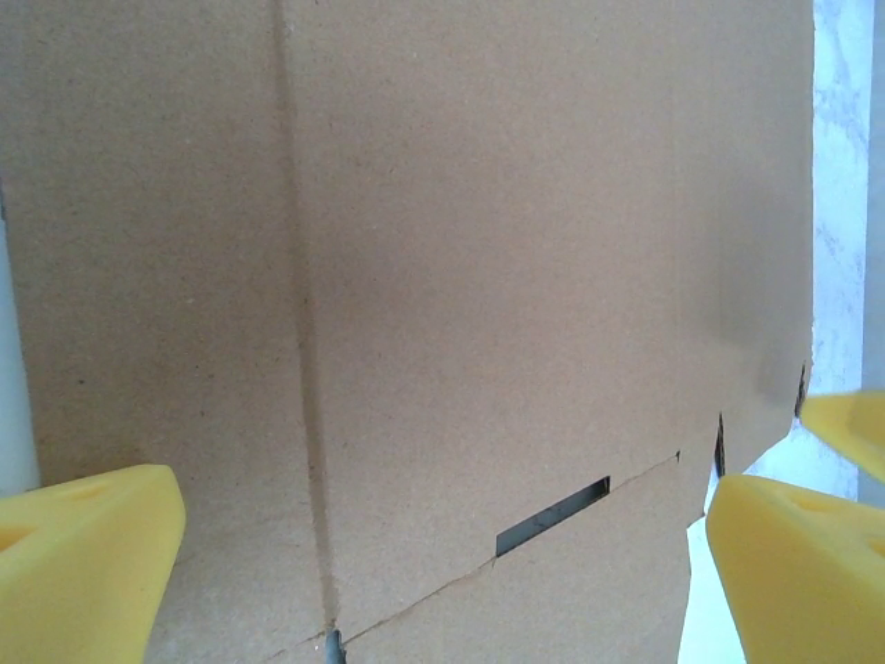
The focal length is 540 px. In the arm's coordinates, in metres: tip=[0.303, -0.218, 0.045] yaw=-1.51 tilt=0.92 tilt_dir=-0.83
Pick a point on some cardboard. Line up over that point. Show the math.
Cardboard: pixel (410, 270)
Going straight down, the gripper lands at: (334, 463)
Offset right in the image ≈ 0.020 m
Offset up in the image ≈ 0.045 m
Image right, in the arm's axes = (cos(yaw), sin(yaw)) = (cos(-1.51), sin(-1.51)) = (0.061, -0.998)
Image up, in the arm's axes = (-sin(yaw), cos(yaw)) = (0.998, 0.061)
Move = offset right · image right + offset up · image up = 0.020 · (0.061, -0.998) + 0.045 · (0.998, 0.061) = (0.046, -0.017) m
Goal = tip + move = (0.303, -0.218) + (0.046, -0.017) = (0.349, -0.235) m
Length of the move = √(0.046² + (-0.017)²) = 0.049 m
Already lined up (within 0.02 m)? 0.049 ≥ 0.02, so no
